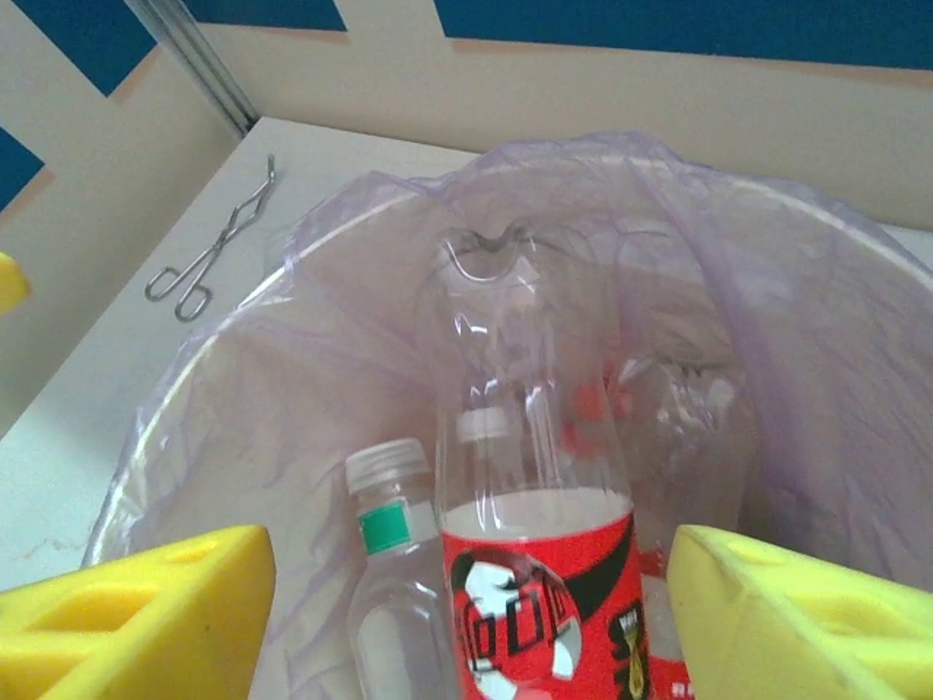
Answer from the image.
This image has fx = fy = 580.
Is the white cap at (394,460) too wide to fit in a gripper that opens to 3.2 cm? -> No.
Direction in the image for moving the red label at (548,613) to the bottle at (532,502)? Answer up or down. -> Up.
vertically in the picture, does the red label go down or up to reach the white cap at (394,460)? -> Up.
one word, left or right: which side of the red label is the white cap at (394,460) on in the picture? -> Left.
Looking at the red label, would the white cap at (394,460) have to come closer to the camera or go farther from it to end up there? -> Closer.
